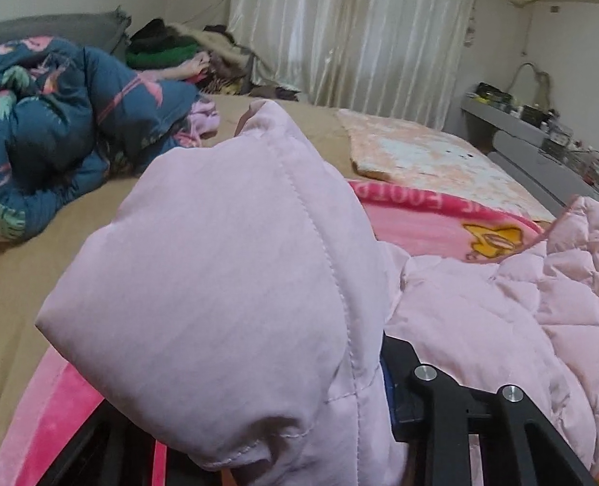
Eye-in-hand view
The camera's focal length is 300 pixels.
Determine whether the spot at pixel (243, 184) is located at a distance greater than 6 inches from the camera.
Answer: No.
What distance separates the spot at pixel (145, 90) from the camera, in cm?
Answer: Approx. 55.4 centimetres.
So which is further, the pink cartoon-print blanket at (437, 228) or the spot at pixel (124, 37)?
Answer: The spot at pixel (124, 37).
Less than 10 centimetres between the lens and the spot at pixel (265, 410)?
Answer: Yes.
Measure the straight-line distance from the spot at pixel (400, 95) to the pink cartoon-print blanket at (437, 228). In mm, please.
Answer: Approx. 2358 millimetres.
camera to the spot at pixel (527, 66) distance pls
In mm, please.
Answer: Approx. 1773 millimetres.
